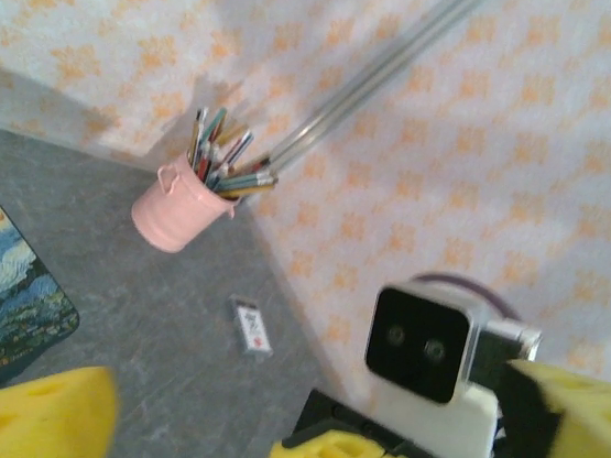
camera proximity pixel (240,380) vs pixel (455,260) = pixel (240,380)
pixel (464,423) camera distance = 17.0 cm
farther from lens, pixel (0,446) or pixel (377,140) = pixel (377,140)
